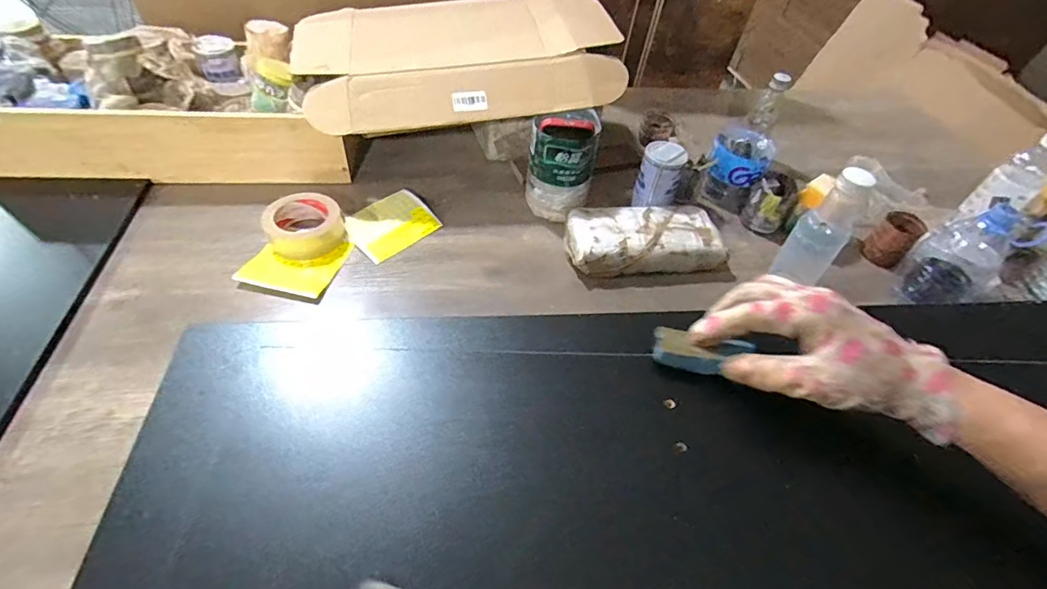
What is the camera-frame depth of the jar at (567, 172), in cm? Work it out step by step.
Edges: (571, 110), (552, 222)
Physical span across the line of sight: about 18.1 cm
Span in the image = sqrt((571 - 552)^2 + (222 - 110)^2) = 114 px
Focal length: about 490 px
Depth = focal length * physical span / span in the image = 490 * 18.1 / 114 = 77.8 cm
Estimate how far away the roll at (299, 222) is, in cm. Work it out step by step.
Edges: (260, 224), (344, 224)
Physical span across the line of sight: about 12.4 cm
Span in the image = 344 - 260 = 84 px
Depth = focal length * physical span / span in the image = 490 * 12.4 / 84 = 72.3 cm
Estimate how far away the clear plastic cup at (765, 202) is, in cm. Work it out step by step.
Edges: (785, 173), (754, 233)
Physical span across the line of sight: about 11.4 cm
Span in the image = sqrt((785 - 754)^2 + (233 - 173)^2) = 68 px
Depth = focal length * physical span / span in the image = 490 * 11.4 / 68 = 82.1 cm
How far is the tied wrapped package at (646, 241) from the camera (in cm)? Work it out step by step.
Edges: (565, 243), (722, 238)
Physical span across the line of sight: about 24.4 cm
Span in the image = sqrt((722 - 565)^2 + (243 - 238)^2) = 157 px
Depth = focal length * physical span / span in the image = 490 * 24.4 / 157 = 76.2 cm
